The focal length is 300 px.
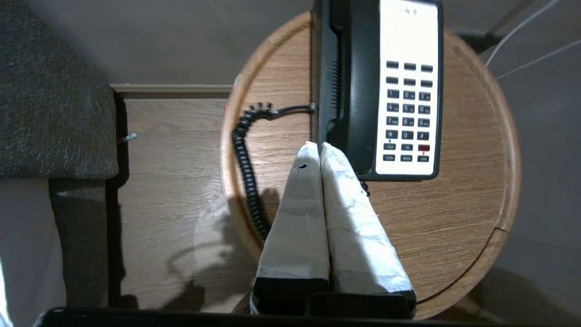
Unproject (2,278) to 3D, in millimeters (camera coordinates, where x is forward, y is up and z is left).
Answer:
(364, -138, 362)

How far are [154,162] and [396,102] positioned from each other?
75.4 centimetres

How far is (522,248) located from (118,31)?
117.8 centimetres

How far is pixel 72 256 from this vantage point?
0.55m

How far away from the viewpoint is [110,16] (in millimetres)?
495

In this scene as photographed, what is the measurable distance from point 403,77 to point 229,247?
723mm

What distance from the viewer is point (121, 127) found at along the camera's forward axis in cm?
85.0

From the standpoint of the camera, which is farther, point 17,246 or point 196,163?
point 196,163

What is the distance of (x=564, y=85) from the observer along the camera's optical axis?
723mm

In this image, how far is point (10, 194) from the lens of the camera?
40.7cm

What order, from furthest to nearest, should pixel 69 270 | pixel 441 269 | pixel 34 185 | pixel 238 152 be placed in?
pixel 69 270
pixel 34 185
pixel 441 269
pixel 238 152

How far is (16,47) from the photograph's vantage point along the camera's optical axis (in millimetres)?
387

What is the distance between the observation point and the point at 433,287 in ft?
1.19

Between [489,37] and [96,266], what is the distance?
1.02 meters

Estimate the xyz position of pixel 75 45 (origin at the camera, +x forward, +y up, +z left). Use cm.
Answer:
(56.6, 24.3, 42.2)

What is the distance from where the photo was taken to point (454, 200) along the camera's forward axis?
0.38 meters

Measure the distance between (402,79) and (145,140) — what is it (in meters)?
0.77

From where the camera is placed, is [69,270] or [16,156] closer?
[16,156]

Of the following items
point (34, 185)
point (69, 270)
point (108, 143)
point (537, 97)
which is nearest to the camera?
point (34, 185)

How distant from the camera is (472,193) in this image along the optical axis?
0.39 meters

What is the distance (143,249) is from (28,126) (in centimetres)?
52.1

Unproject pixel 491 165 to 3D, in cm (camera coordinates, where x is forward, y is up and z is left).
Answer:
(39.6, 0.4, -27.8)

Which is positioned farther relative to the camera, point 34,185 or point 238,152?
point 34,185
